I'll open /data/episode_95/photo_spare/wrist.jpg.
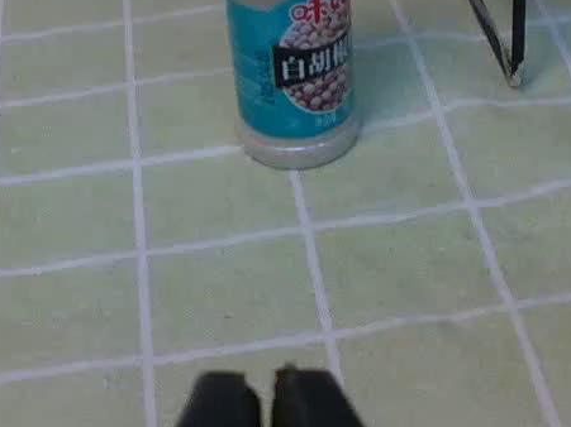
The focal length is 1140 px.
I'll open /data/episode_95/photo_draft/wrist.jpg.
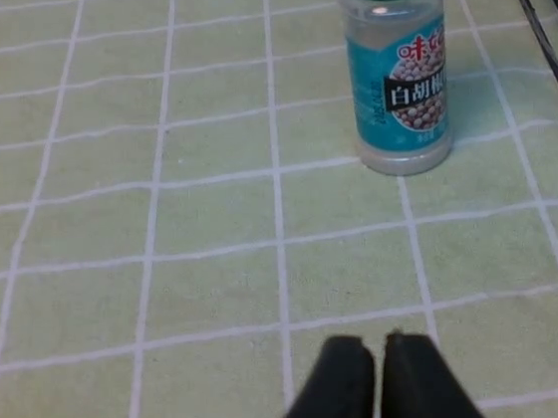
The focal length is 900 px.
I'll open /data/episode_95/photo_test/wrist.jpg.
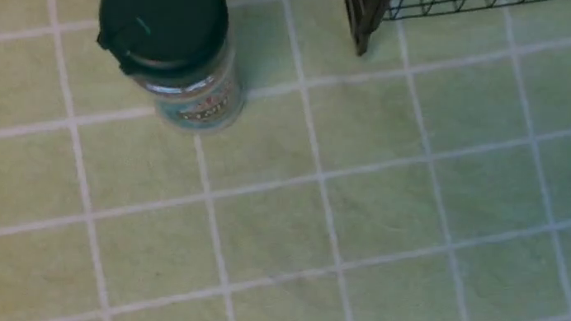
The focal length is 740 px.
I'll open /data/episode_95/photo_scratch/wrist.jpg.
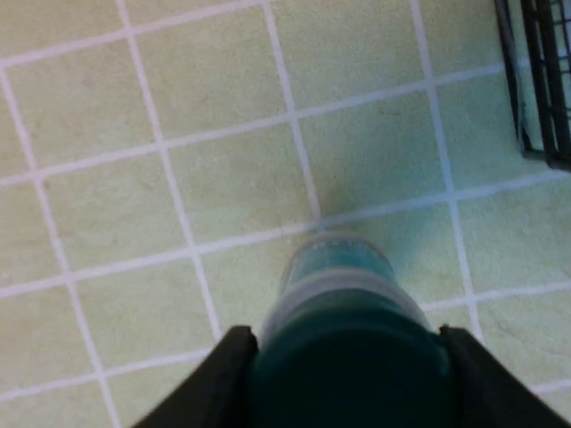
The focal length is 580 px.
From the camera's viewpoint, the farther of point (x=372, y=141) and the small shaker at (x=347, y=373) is point (x=372, y=141).
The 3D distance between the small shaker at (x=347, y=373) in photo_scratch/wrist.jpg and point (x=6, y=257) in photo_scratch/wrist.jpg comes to 7 inches.
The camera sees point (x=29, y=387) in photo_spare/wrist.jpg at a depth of 12 inches.
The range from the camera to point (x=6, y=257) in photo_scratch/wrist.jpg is 9 inches.
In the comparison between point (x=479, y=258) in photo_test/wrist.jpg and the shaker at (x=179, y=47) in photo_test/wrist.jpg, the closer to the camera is the shaker at (x=179, y=47) in photo_test/wrist.jpg.
